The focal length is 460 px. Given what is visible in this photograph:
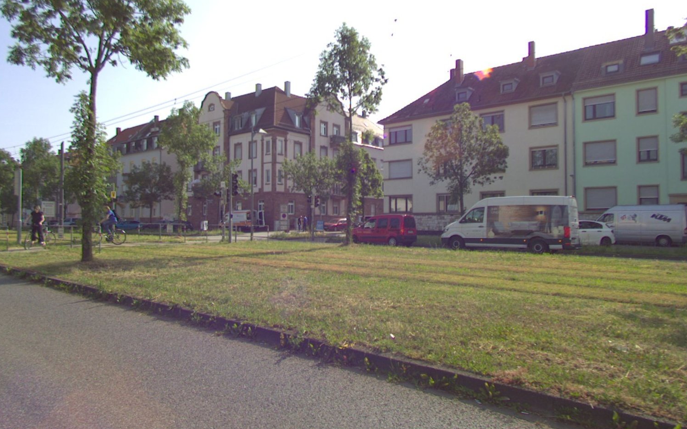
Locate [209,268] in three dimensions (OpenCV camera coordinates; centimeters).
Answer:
(-343, 133, 1148)

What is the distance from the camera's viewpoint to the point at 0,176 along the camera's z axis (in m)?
49.3

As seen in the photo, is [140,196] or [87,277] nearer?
[87,277]

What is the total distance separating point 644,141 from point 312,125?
1414 inches

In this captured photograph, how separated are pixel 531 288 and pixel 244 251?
1260 centimetres

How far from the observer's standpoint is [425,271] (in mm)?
11141

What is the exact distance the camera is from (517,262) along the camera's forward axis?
1370 cm

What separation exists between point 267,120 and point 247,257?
135 feet

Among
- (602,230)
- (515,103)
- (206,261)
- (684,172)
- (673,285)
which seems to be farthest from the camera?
(515,103)

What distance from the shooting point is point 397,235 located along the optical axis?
24.5 m

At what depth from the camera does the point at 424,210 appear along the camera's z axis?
1605 inches

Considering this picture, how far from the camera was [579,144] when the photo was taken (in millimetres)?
33533

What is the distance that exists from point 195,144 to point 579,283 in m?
23.0

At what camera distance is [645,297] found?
758cm

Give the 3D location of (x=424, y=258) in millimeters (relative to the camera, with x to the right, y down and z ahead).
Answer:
(2513, 1368, 14714)

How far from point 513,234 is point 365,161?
23.8 ft

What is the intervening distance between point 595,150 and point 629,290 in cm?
2855

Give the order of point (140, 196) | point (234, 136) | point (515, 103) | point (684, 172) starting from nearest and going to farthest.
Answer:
point (684, 172)
point (515, 103)
point (140, 196)
point (234, 136)

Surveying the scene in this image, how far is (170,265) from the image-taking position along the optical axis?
12.3 metres

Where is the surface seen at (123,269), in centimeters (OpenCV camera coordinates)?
(-545, 132, 1102)

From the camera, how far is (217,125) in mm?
58653

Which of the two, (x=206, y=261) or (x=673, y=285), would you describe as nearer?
(x=673, y=285)

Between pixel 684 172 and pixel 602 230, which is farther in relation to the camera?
pixel 684 172
